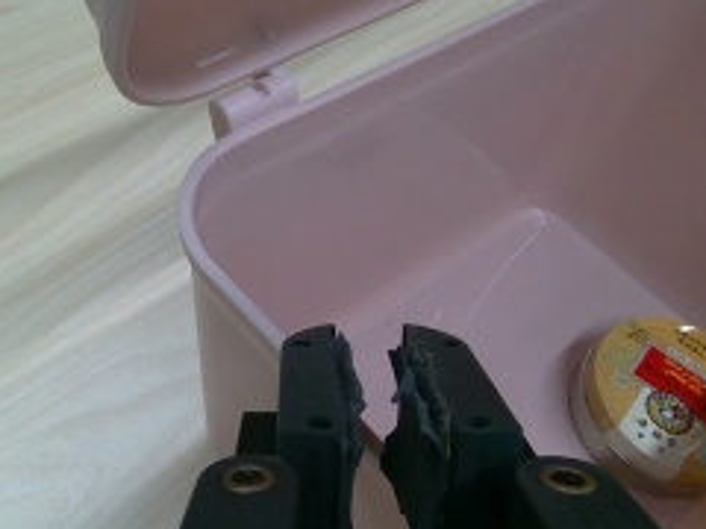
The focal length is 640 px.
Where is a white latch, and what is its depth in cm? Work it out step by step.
Pixel: (269, 92)
Edges: (213, 118), (294, 81)
Apparent span = sqrt((294 - 213)^2 + (118 - 81)^2) = 89 px
Physical span: about 2.1 cm
Depth = focal length * physical span / apparent span = 640 * 2.1 / 89 = 15.1 cm
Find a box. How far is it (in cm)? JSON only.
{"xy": [625, 160], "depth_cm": 26.9}
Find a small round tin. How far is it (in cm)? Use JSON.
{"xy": [666, 398], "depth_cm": 23.9}
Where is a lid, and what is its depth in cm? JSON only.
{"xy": [186, 45], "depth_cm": 13.4}
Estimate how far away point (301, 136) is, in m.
0.154
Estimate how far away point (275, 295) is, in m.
0.204
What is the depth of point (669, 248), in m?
0.276
